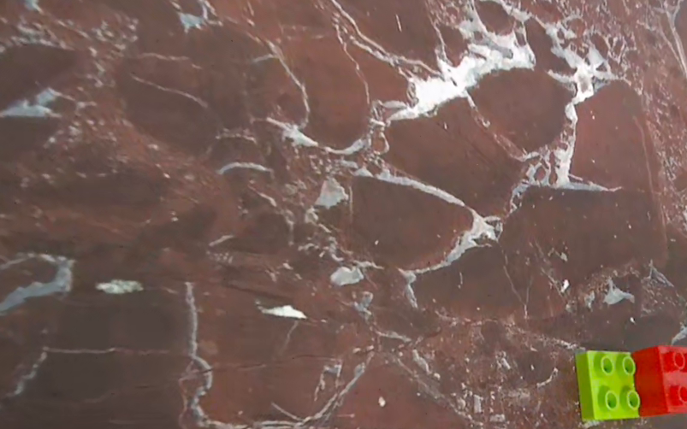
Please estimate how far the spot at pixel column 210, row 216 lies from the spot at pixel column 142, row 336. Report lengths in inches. 1.7 inches.
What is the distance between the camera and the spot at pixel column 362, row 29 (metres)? 0.279 metres.
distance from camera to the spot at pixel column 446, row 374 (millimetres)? 234 millimetres.
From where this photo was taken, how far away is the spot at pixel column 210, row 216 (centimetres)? 22.3 centimetres.
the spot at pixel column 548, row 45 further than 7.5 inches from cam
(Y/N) Y.
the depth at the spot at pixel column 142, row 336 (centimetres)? 20.1 centimetres.
